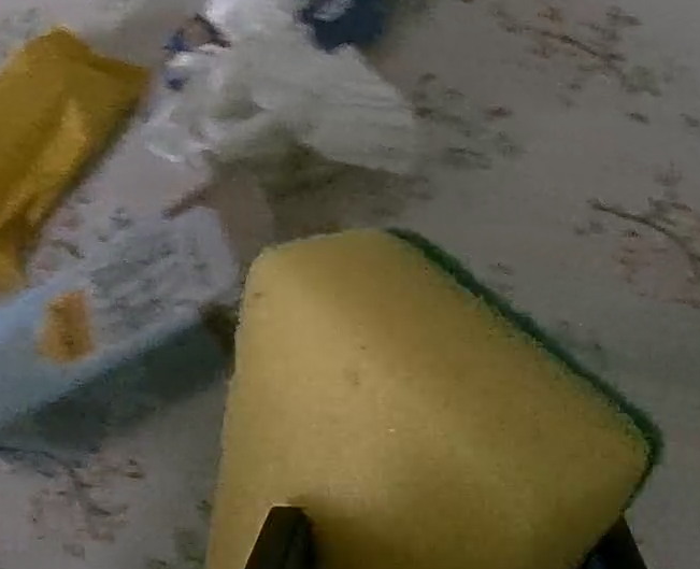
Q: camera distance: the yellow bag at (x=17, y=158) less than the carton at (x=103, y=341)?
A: No
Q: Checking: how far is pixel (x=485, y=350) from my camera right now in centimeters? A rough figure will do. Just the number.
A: 10
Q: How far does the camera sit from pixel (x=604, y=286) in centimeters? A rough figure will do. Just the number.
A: 21
